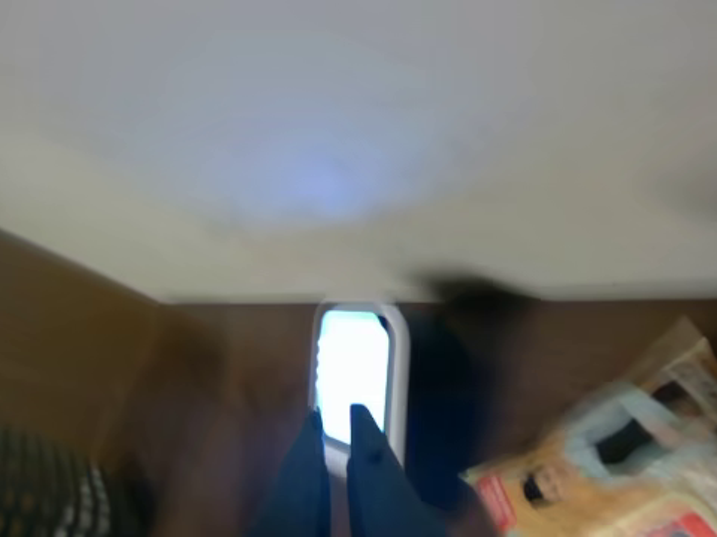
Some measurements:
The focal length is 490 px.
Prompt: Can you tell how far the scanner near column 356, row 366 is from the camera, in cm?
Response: 29.2 cm.

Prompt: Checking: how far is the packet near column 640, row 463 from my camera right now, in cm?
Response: It's 23.8 cm away.

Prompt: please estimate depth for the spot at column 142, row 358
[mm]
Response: It's roughly 893 mm from the lens.

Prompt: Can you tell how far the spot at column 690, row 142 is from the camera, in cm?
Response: Depth: 15.9 cm.

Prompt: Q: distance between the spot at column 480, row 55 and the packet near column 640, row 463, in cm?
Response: Estimated: 20.3 cm.

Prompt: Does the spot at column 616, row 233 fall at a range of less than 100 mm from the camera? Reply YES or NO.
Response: NO

